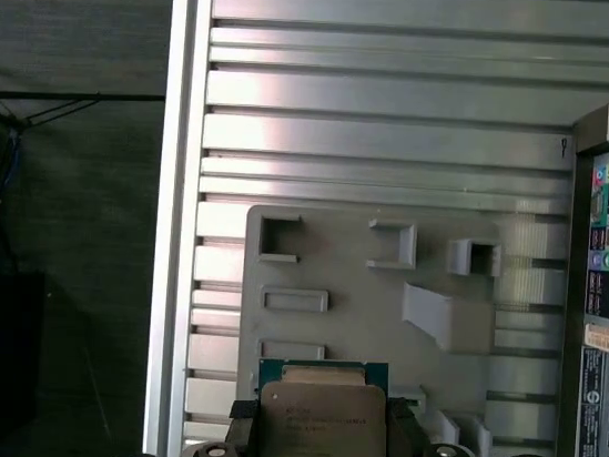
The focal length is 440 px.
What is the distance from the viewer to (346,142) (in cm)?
39.7

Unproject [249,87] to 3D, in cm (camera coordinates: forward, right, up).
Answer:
(40.2, -5.0, 12.8)

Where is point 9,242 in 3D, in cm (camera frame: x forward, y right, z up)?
(125.7, -86.3, -4.0)

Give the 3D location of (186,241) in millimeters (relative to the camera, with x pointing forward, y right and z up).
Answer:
(395, -106, -12)

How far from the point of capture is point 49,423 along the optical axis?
1.223 metres

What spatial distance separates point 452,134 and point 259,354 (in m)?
0.256

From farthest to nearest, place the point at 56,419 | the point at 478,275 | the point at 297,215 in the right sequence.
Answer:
the point at 56,419 → the point at 478,275 → the point at 297,215

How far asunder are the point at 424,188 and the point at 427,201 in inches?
0.48

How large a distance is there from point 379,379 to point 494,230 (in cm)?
26.6

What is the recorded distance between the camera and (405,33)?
0.401 metres

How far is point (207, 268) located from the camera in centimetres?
39.4

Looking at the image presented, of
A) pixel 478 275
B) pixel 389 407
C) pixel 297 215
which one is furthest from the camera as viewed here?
pixel 478 275

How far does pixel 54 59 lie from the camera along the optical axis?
1299mm

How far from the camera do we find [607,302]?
34.3 cm

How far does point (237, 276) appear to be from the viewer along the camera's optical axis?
393 mm

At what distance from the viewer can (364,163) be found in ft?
1.302

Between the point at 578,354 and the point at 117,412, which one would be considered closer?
the point at 578,354

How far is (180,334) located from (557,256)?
342 millimetres

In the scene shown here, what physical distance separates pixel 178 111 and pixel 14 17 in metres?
1.295

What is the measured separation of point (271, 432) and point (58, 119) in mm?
1388

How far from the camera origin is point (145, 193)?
1.251m

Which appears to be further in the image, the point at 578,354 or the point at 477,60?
the point at 477,60
